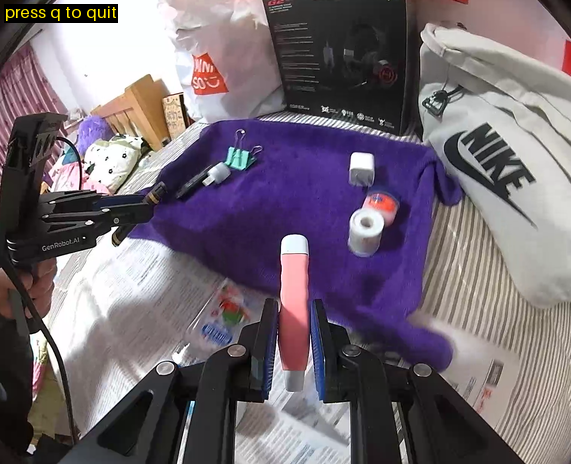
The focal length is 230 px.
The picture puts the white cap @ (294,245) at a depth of five inches.
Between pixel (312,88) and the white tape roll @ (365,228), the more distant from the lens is pixel (312,88).
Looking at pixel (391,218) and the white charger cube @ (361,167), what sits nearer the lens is pixel (391,218).
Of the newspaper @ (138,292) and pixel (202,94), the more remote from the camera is pixel (202,94).
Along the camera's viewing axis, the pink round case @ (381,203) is eight inches out.
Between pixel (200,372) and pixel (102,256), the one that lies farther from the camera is pixel (102,256).
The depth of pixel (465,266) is seven inches.
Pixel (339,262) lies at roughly eight inches from the camera.
